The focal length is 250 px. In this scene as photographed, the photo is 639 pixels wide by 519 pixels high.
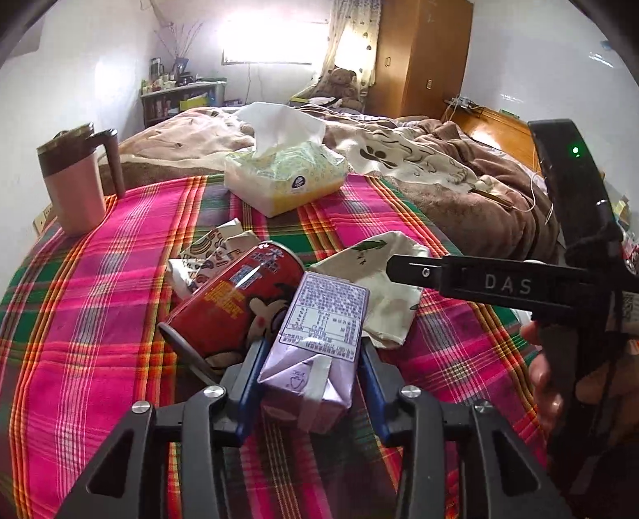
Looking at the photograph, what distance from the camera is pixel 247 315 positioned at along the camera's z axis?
0.118 metres

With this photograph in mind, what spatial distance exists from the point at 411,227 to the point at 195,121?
988mm

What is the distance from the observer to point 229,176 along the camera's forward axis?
0.280 m

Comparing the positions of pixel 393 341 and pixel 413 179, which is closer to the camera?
pixel 393 341

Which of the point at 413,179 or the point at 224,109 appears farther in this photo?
the point at 224,109

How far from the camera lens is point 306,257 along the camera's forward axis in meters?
0.221

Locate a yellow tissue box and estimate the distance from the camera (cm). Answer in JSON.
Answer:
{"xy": [286, 183], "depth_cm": 24.7}

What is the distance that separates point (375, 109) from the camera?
6.824 ft

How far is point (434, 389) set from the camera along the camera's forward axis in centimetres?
13.8

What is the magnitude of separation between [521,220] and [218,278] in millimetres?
858

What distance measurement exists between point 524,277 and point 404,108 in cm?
209.1

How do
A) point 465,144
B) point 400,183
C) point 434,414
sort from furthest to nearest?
point 465,144 > point 400,183 > point 434,414

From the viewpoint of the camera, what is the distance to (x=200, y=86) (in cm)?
160.5

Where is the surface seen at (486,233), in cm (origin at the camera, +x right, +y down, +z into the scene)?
(44.6, -7.7, 56.9)

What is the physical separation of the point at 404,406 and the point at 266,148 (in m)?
0.268

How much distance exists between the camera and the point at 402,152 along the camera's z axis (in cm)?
74.2

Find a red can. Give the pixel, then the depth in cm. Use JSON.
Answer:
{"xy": [230, 306], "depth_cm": 11.5}

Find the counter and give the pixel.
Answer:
(91,302)

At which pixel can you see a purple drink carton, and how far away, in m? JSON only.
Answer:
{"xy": [321, 339], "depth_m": 0.096}

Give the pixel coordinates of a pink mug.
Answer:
(72, 183)

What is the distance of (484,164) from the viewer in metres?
0.947

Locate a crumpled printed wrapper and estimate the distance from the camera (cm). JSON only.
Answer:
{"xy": [206, 253], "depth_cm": 17.4}

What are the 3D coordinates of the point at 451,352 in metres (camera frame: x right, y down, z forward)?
(0.099, 0.067, 0.161)
